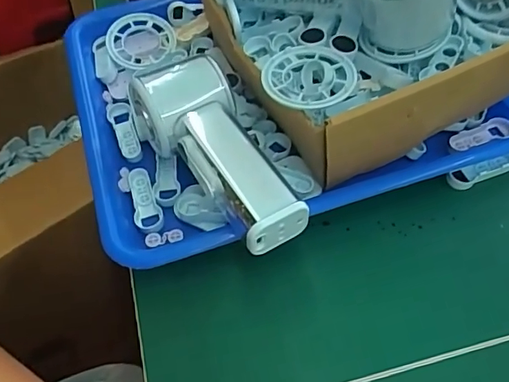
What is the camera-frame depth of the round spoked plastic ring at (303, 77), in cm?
30.7
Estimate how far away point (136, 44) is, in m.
0.418
